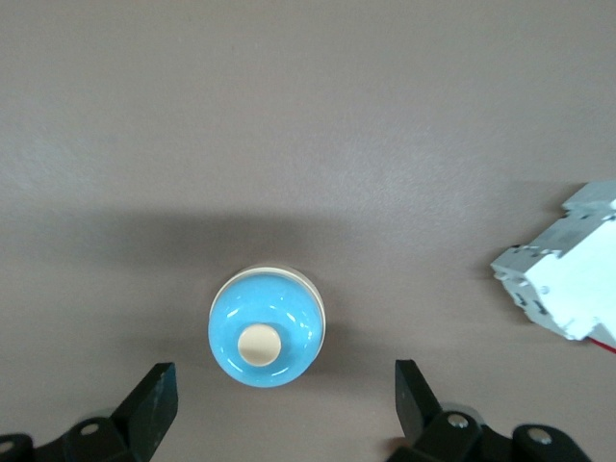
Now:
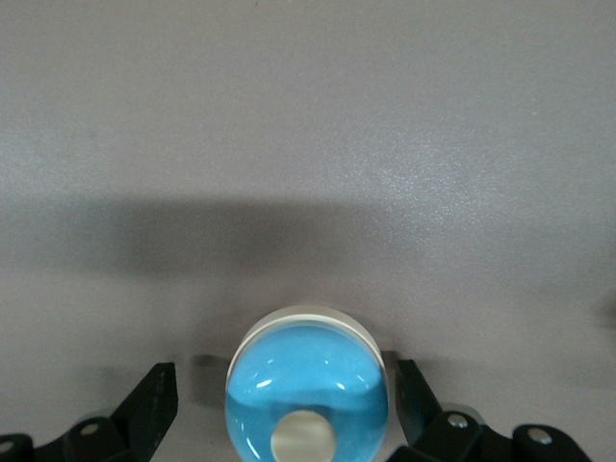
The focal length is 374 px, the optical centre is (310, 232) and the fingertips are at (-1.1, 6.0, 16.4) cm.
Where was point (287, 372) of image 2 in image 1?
[251, 303]
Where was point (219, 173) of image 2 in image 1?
[209, 183]
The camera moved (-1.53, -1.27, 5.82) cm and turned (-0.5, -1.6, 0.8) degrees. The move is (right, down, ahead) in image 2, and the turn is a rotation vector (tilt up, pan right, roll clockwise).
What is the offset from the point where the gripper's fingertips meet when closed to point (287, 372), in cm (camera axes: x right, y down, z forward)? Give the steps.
In image 1: (251, 303)
Lens distortion: small
Without the rotation = (251, 303) rotated by (0.5, 1.6, -0.8) degrees = (263, 300)
Shift in y = 300 - 372 = -72 px
Pixels from centre = 300 - 232 = 68 px
Depth = (focal length * move down - pixels from centre * move ahead) / shift = (374 * (-1.27) - 68 * 5.82) / (-72) = (-474.98 - 395.76) / (-72) = -870.74 / (-72) = 12.1 cm
Right of the camera = (x - centre x) * depth / focal length = (287 - 310) * 12.1 / 374 = -0.7 cm
Down from the camera = (y - centre y) * depth / focal length = (372 - 232) * 12.1 / 374 = 4.5 cm
Offset = (right, down, depth) - fingertips = (-0.7, 4.5, 12.1) - (-1.1, 6.0, 16.4) = (0.4, -1.5, -4.3) cm
Would closing now pinch that exact spot? no
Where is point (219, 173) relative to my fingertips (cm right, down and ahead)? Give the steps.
In image 1: (209, 183)
Lens distortion: small
Without the rotation = (209, 183) rotated by (0.5, 1.6, -0.8) degrees = (219, 181)
Shift in y = 181 - 173 = 8 px, too small to triangulate
Estimated depth ≈ 14.7 cm
Right of the camera = (x - centre x) * depth / focal length = (219 - 310) * 14.7 / 374 = -3.6 cm
Down from the camera = (y - centre y) * depth / focal length = (173 - 232) * 14.7 / 374 = -2.3 cm
Offset = (right, down, depth) - fingertips = (-3.6, -2.3, 14.7) - (-1.1, 6.0, 16.4) = (-2.5, -8.3, -1.7) cm
Would closing now pinch that exact spot? no
